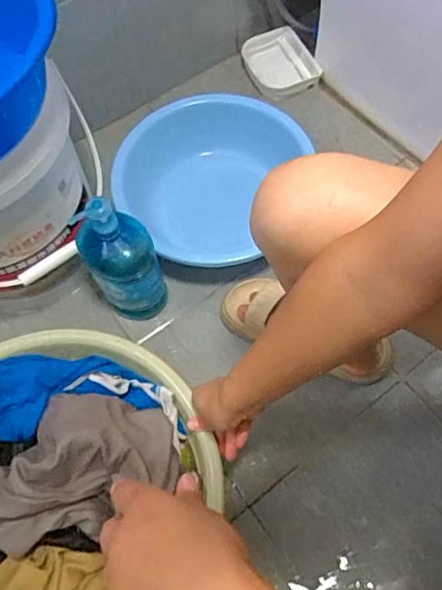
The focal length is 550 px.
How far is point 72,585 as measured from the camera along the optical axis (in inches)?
24.65

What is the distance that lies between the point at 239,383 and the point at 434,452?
1.330 ft

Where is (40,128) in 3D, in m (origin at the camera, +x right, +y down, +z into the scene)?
(-0.209, -0.194, 0.633)

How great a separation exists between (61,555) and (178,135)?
2.192ft

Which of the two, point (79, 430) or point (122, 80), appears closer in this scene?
point (79, 430)

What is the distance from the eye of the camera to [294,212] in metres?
0.426

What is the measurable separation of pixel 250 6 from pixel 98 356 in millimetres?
784

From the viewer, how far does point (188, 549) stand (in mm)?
278

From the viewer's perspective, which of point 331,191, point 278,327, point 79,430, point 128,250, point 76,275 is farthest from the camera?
point 76,275

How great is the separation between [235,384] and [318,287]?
6.00 inches

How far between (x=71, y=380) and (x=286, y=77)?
0.708 metres

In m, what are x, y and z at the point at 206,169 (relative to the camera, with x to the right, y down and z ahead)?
(-0.026, -0.225, 0.973)

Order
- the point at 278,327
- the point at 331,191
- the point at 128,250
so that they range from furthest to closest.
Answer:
the point at 128,250, the point at 278,327, the point at 331,191

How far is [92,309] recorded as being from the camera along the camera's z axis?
2.951 ft

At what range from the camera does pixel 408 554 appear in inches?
28.46

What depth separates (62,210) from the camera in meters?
0.756

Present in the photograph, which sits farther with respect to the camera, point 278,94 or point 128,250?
point 278,94

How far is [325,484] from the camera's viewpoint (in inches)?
30.32

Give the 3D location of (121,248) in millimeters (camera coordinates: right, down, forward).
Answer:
(-135, -64, 745)

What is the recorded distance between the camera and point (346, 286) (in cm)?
40.0

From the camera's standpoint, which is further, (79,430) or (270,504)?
(270,504)

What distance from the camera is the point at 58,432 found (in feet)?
2.008

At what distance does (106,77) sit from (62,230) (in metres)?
0.397
